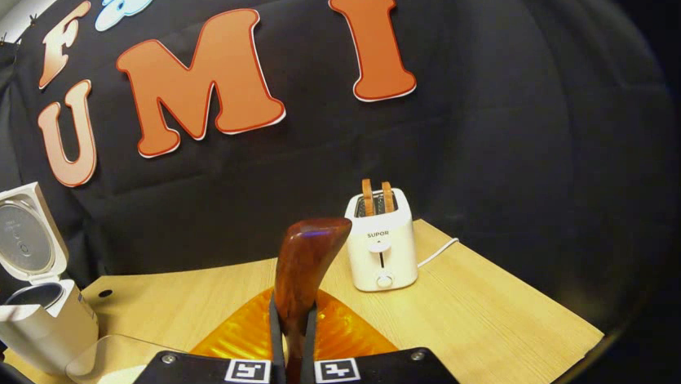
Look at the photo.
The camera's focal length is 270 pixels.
> Estimate how far the brown wooden spoon at pixel (303,265) lies from the white toaster at pixel (381,248) in the physical scene. (Unit: inches) Round it.
About 13 inches apart.
> From this vantage point, how far off is the brown wooden spoon at pixel (303,265) (inches)? Round it.
The camera is 4 inches from the brown wooden spoon at pixel (303,265).
> please estimate depth for the white toaster at pixel (381,248)
(Unit: inches) Round it.
Roughly 17 inches.
